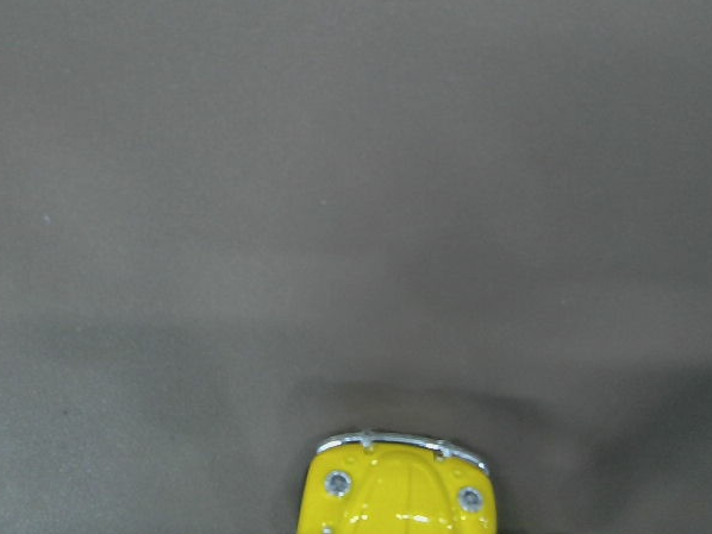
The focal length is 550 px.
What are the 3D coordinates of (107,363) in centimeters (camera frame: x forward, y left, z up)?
(14.3, 6.4, -2.5)

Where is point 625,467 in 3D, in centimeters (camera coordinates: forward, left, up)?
(15.1, -7.5, -5.6)

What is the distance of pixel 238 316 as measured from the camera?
13.9 cm

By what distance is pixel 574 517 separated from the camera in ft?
0.51

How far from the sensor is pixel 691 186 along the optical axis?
5.08 inches

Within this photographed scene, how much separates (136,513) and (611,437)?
5.24 inches

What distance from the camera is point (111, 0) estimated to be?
118 mm

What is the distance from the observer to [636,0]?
0.12 metres

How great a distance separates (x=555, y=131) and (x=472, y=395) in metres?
0.07

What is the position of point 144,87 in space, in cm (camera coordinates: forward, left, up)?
(12.3, 4.7, 4.0)

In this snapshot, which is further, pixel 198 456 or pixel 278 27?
pixel 198 456

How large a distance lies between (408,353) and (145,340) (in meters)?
0.07

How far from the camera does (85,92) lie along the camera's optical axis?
124 millimetres

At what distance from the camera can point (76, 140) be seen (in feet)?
0.41

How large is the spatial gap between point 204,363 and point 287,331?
23 millimetres

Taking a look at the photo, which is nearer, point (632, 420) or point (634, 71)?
point (634, 71)

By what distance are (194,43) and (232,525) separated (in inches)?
5.01

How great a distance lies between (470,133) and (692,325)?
76 millimetres

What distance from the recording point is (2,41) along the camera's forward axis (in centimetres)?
12.1

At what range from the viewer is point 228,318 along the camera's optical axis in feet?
0.46
